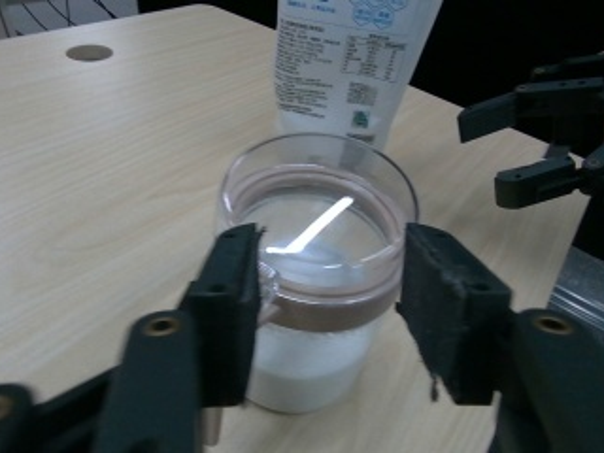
Of the jar at [316, 201] and the surface at [114, 250], the one nearer the lens is the jar at [316, 201].
Comparing the pack at [353, 65] with the surface at [565, 201], the nearer to the camera is the pack at [353, 65].
The surface at [244, 167] appears at a camera distance of 0.176 meters.
From the lens, the surface at [429, 291] is about 0.087 meters away.
The surface at [484, 112] sits 0.276 meters from the camera.
